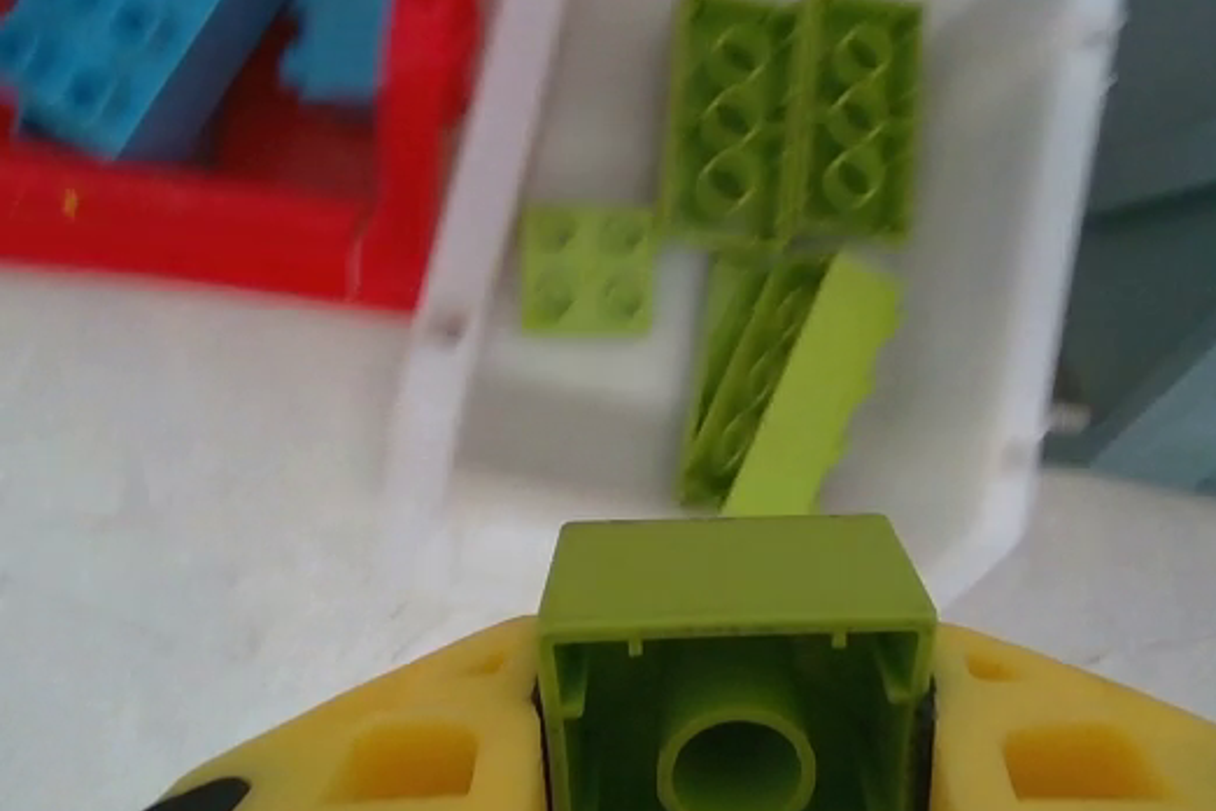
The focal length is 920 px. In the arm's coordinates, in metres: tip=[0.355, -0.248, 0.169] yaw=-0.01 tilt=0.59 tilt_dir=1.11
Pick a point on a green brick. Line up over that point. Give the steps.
Green brick: at (737, 665)
Going straight down, the gripper lands at: (739, 677)
Error right in the image ≈ -0.004 m
Error up in the image ≈ 0.006 m
Image right, in the arm's axes = (cos(yaw), sin(yaw)) = (cos(-0.01), sin(-0.01)) = (1.000, -0.010)
Image up, in the arm's axes = (-sin(yaw), cos(yaw)) = (0.010, 1.000)
Move = error right × image right + error up × image up = -0.004 × (1.000, -0.010) + 0.006 × (0.010, 1.000) = (-0.004, 0.006) m
Goal = tip + move = (0.355, -0.248) + (-0.004, 0.006) = (0.351, -0.242) m
Distance to move = √((-0.004)² + 0.006²) = 0.007 m
Lined up already (within 0.02 m)? 0.007 < 0.02, so yes
